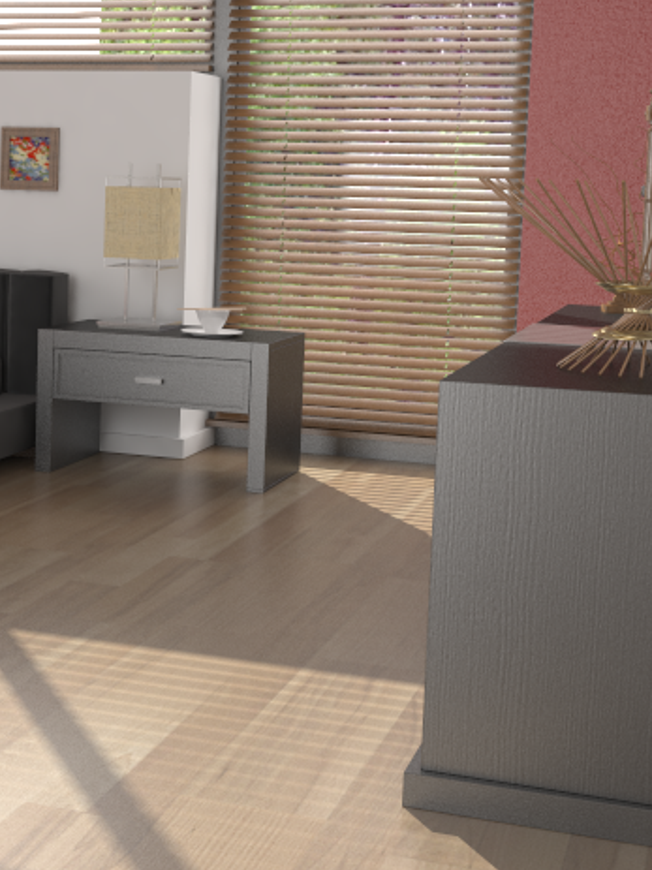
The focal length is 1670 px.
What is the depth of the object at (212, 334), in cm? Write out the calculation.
Opposite edges: (180, 331), (243, 332)
True size ≈ 18.5 cm
Size in the image = √((243 - 180)² + (332 - 331)²) = 63 px
Distance = focal length · true size / size in the image = 1670 · 18.5 / 63 = 490.4 cm
